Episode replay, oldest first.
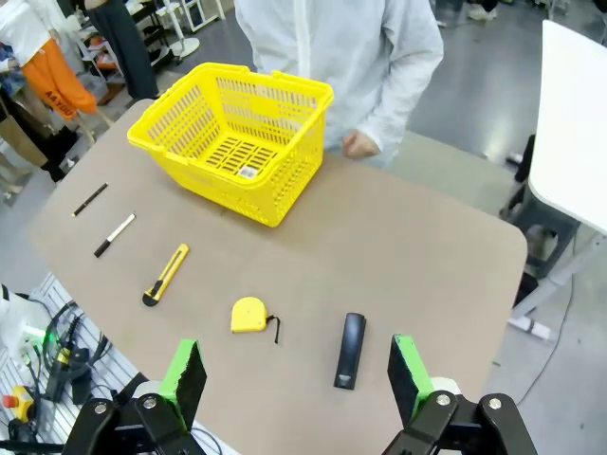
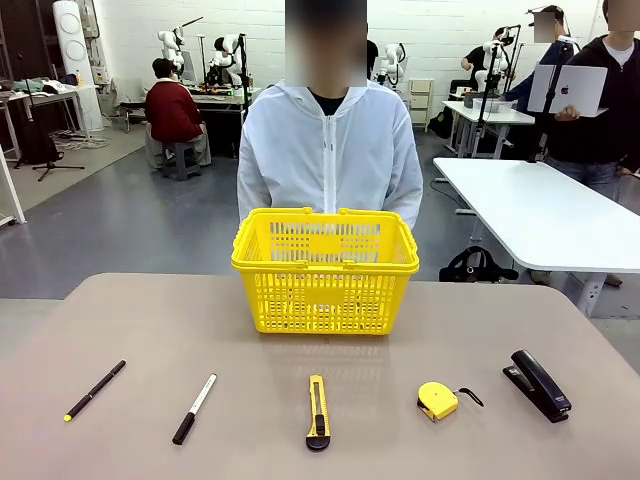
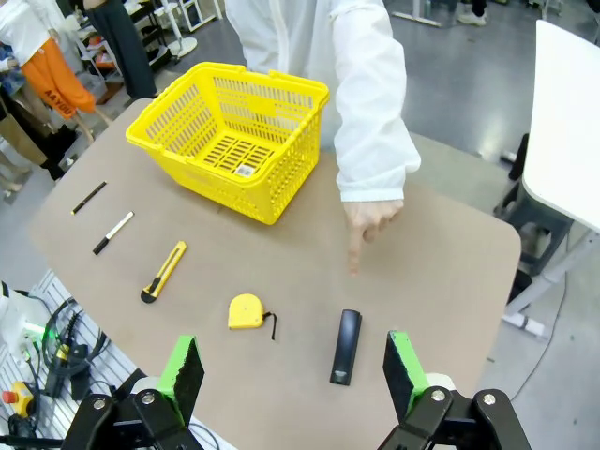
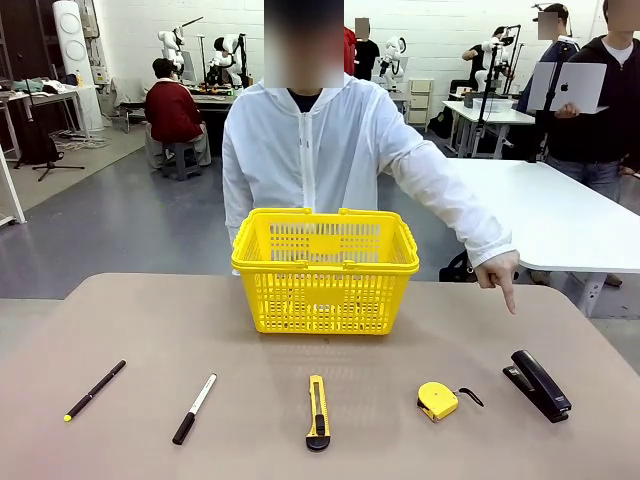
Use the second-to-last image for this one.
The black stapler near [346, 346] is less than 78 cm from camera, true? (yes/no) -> Yes
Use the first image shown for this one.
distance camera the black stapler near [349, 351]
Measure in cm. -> Approx. 50.2 cm
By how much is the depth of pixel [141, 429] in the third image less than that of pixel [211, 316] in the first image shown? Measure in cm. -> 52.2 cm
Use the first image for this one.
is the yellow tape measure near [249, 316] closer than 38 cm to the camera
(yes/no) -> No
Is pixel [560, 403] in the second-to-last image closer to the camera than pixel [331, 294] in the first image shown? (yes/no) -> No
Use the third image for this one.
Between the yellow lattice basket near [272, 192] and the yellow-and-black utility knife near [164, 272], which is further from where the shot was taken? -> The yellow-and-black utility knife
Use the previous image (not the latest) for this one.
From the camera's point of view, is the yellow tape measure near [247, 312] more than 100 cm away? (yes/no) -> No
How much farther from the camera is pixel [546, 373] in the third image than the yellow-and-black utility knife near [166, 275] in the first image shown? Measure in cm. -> 49.7 cm
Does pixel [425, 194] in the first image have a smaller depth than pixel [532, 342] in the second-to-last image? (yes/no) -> Yes
